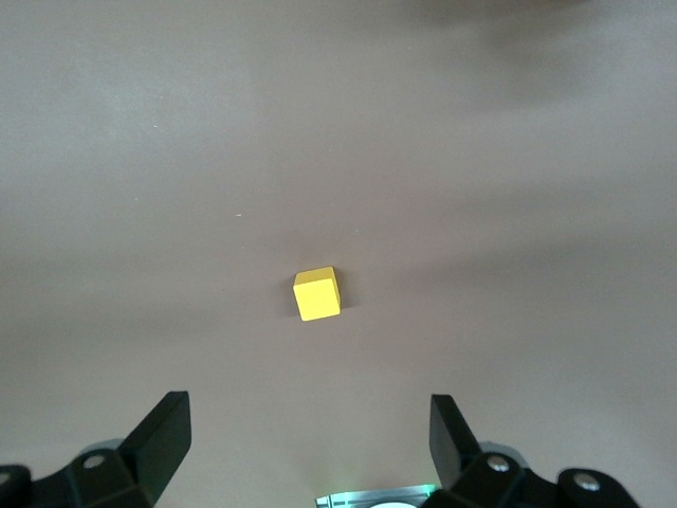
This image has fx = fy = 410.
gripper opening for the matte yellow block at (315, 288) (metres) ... 0.053
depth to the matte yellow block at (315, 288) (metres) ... 0.502
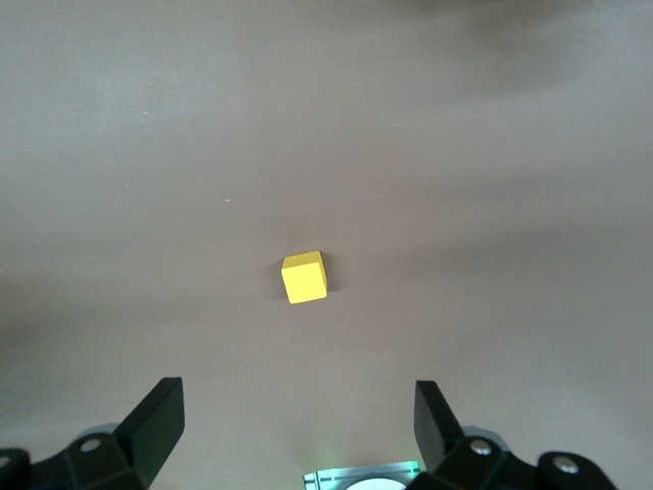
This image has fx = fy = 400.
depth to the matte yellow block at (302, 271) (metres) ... 0.496
